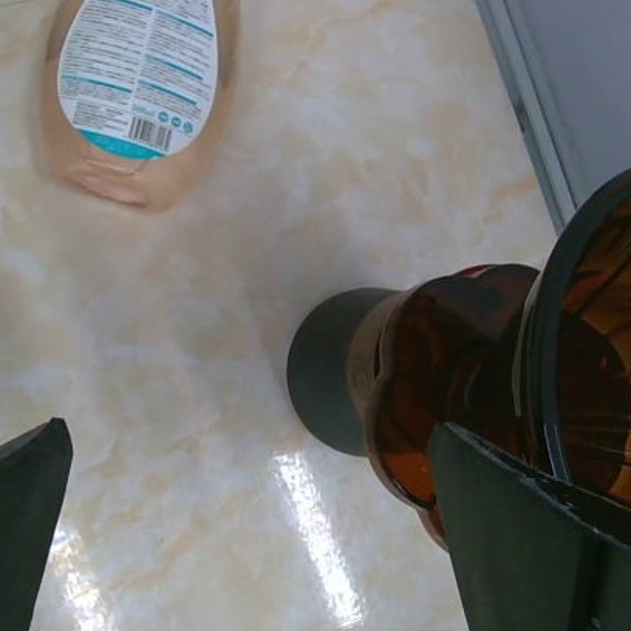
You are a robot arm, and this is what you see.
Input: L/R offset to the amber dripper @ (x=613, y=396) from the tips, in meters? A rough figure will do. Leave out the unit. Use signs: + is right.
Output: 0.11
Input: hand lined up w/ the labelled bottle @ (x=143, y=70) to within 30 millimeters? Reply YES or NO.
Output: NO.
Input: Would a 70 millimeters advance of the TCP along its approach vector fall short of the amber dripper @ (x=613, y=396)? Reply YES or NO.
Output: NO.
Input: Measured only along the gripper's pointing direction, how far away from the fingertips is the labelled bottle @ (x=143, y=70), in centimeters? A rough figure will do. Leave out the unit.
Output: 19
